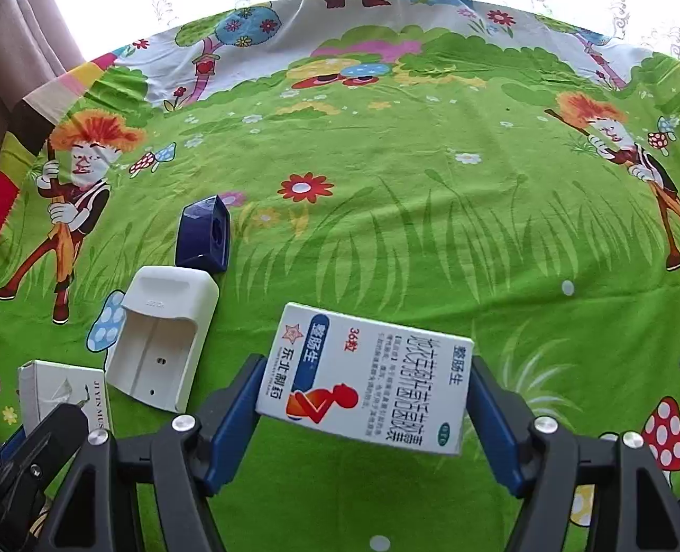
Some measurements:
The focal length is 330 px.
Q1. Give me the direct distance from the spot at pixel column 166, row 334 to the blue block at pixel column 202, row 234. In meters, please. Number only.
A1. 0.066

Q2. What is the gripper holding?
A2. a white medicine box

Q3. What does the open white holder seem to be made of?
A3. plastic

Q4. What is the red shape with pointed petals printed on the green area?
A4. flower

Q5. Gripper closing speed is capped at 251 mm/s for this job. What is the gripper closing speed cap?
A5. 251 mm/s

